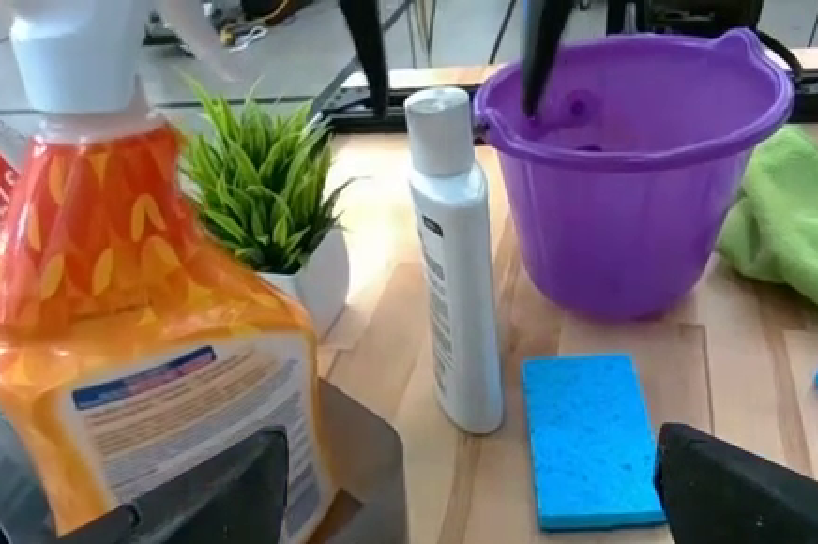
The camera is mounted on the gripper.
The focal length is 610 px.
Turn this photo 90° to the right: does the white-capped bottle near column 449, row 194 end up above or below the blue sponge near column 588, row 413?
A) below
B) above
B
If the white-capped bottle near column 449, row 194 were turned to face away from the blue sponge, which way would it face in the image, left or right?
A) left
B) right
A
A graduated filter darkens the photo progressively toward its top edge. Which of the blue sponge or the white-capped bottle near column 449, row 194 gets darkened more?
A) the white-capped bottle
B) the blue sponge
A
